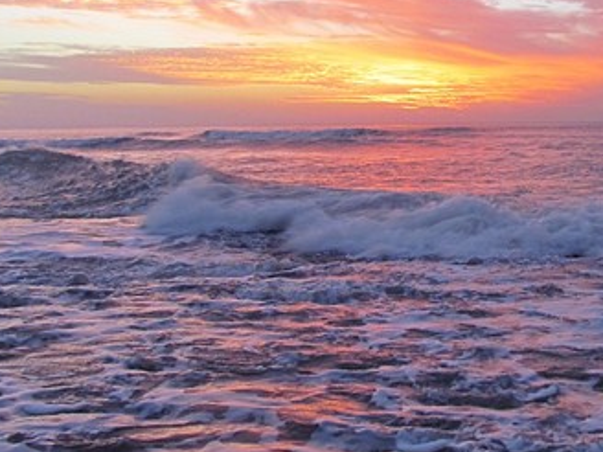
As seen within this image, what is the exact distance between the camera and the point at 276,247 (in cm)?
1334

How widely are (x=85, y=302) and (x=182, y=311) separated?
1124 mm

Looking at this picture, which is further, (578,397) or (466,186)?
(466,186)

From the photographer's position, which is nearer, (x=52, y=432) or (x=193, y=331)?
(x=52, y=432)

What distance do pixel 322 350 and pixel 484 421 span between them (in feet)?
6.82

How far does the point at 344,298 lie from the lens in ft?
30.4

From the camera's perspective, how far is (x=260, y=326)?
7929 mm

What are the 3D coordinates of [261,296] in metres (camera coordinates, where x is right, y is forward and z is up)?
(-0.39, 9.37, -0.75)

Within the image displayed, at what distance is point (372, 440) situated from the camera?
4992mm

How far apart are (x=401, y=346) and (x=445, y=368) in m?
0.74

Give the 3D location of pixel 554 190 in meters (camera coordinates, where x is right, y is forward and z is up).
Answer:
(5.63, 18.40, 0.78)

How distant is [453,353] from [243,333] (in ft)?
6.27

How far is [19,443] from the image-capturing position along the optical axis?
16.6ft

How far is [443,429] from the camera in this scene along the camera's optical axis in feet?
16.8

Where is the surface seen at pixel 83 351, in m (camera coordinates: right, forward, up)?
(-1.67, 7.06, -0.97)

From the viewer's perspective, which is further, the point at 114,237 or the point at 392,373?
the point at 114,237

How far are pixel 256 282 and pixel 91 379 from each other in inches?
163

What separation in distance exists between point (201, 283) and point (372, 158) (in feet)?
76.5

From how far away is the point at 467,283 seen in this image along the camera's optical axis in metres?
9.95

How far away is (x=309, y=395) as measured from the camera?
19.1ft

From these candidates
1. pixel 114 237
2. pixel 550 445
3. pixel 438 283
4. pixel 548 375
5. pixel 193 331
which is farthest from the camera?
pixel 114 237

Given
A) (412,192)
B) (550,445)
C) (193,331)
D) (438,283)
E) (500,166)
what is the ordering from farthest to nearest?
(500,166) > (412,192) > (438,283) > (193,331) > (550,445)

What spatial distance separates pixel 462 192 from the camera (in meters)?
19.0
